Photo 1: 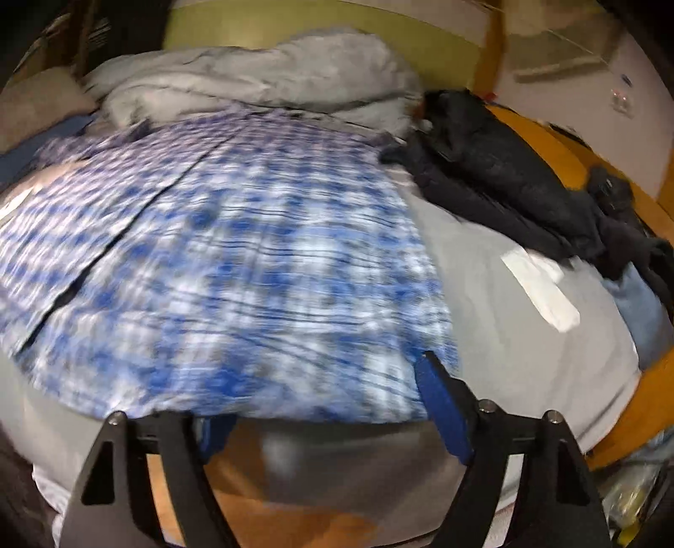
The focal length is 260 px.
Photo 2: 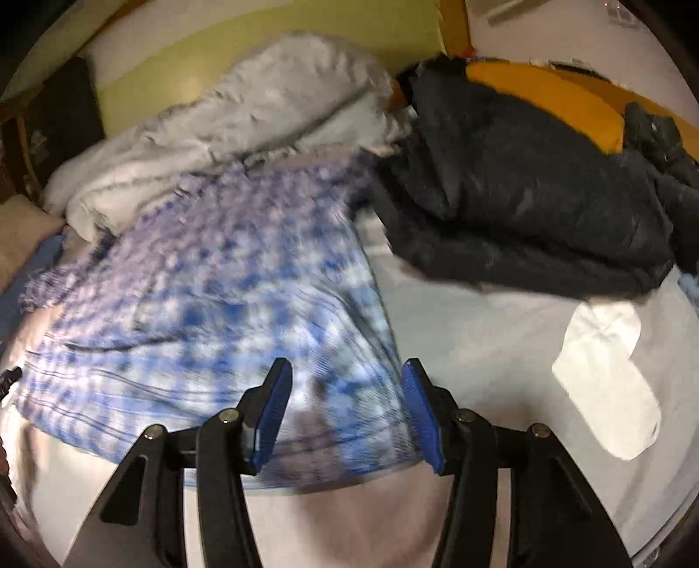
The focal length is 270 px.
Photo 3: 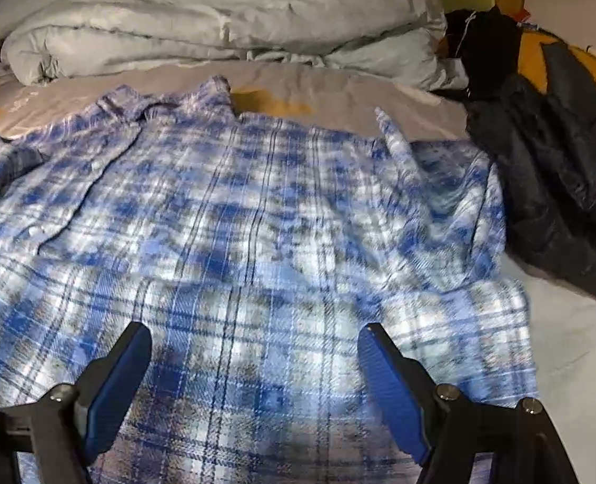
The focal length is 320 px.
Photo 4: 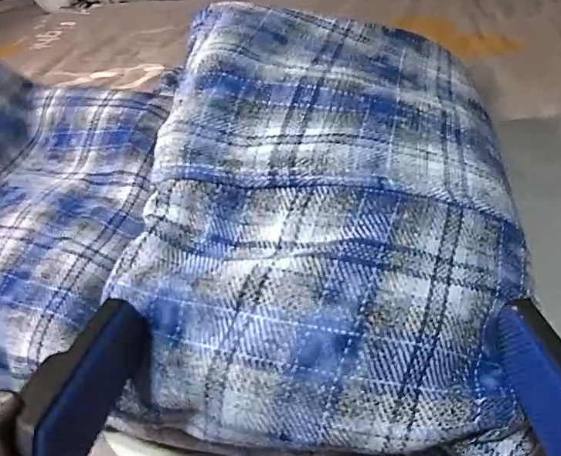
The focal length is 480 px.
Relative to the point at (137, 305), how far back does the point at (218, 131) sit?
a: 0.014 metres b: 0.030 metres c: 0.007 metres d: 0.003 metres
b
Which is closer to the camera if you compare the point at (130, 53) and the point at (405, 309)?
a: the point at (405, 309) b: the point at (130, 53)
a
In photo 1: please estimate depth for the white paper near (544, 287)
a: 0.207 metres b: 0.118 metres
a
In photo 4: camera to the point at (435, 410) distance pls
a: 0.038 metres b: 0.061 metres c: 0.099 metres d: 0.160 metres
c
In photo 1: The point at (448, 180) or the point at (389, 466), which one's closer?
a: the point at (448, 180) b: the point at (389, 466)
b
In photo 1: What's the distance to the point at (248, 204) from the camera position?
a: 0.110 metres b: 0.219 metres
b
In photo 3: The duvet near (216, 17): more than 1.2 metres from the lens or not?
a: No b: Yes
a
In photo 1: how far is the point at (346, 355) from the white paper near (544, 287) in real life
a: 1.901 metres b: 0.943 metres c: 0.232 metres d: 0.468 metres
c
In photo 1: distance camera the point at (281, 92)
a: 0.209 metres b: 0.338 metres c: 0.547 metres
c
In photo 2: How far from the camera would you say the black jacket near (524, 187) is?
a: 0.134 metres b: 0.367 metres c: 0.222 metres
a
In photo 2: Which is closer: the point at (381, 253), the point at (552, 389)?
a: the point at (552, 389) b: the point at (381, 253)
a
